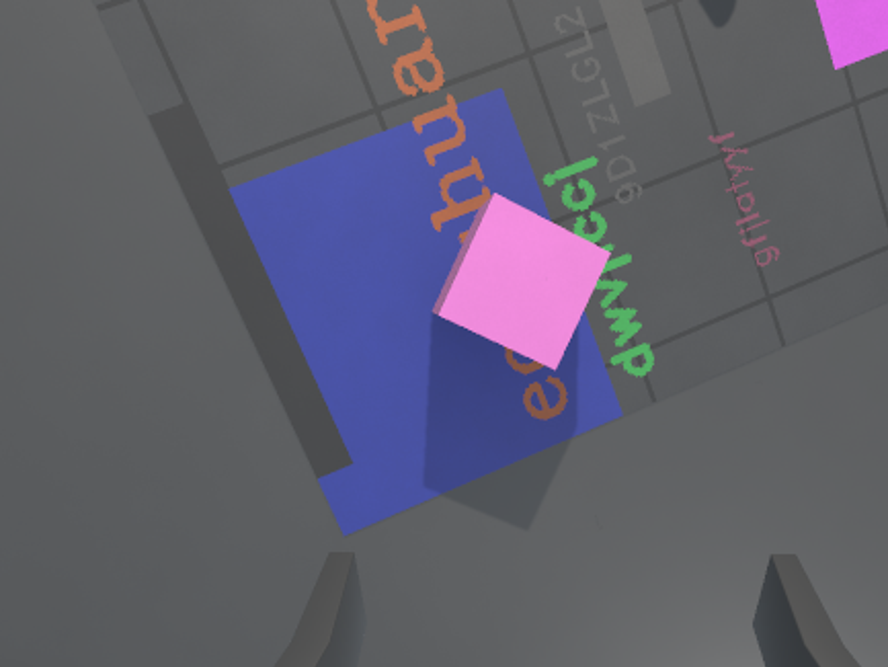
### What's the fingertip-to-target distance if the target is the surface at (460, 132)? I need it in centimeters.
Close to 13.2cm.

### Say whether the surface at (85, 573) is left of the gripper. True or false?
true

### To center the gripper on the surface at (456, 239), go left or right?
I'm going with left.

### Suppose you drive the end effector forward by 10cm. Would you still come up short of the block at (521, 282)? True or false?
false

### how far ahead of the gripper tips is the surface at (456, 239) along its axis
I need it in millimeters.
Around 95mm forward.

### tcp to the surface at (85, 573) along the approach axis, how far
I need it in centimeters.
It's 3.6cm.

